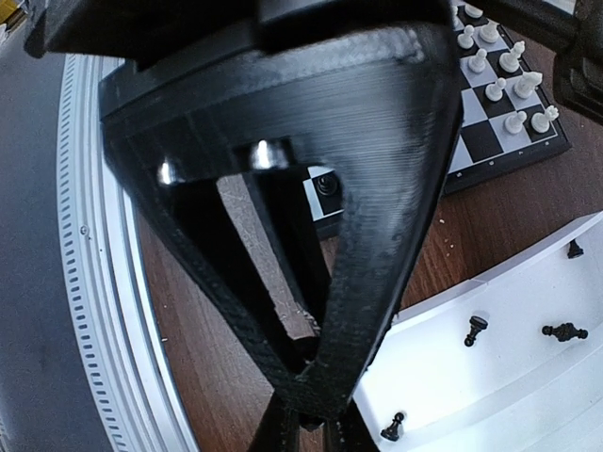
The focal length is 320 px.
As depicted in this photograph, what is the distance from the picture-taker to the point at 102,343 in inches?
11.11

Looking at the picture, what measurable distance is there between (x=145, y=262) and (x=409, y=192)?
1.003 feet

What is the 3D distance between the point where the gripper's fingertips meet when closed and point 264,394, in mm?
188

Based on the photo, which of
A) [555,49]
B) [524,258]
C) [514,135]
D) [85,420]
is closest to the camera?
[555,49]

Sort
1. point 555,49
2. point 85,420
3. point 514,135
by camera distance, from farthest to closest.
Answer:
1. point 85,420
2. point 514,135
3. point 555,49

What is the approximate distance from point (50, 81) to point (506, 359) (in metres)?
0.682

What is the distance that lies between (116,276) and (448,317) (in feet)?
1.038

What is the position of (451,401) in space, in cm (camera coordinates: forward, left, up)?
(21.8, -12.1, -14.8)

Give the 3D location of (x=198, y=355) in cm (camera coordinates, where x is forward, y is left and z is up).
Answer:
(26.5, 9.9, -12.1)

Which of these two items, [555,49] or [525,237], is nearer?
[555,49]

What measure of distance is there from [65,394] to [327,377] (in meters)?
0.424

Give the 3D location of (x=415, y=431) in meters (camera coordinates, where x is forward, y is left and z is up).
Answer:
(0.216, -0.090, -0.172)

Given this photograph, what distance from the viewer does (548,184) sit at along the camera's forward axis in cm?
22.8

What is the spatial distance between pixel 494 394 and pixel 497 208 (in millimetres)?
157

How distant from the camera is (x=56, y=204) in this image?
0.318m

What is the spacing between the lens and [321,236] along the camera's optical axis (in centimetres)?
24.4

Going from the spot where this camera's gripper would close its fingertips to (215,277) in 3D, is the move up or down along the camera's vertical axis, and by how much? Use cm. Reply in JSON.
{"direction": "up", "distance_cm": 4.4}

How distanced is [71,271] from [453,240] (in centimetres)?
40.0

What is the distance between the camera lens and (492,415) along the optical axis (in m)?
0.183

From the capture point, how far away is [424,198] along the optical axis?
36 millimetres

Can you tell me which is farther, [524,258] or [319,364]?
[524,258]

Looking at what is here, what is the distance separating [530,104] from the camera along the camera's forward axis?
22.2 cm

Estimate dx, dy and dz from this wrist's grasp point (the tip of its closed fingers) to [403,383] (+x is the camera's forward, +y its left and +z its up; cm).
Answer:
(13.6, -7.7, -7.5)

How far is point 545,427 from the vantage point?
19.5cm

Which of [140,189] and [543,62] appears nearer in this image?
[140,189]

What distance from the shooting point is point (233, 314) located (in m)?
0.066

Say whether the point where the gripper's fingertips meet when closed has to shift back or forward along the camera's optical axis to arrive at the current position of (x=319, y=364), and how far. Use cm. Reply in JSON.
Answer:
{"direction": "back", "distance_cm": 3.2}
